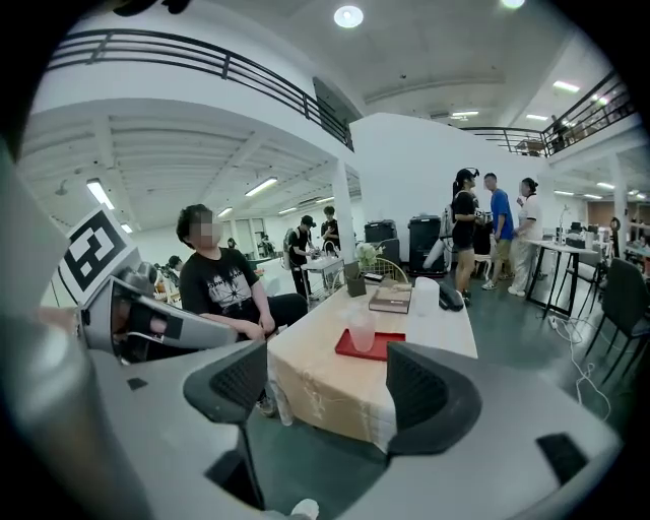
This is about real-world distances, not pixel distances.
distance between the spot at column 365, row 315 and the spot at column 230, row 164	301.1 cm
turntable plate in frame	no
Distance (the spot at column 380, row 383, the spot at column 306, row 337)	28.9 cm
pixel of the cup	column 363, row 330
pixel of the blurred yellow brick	blurred yellow brick not found
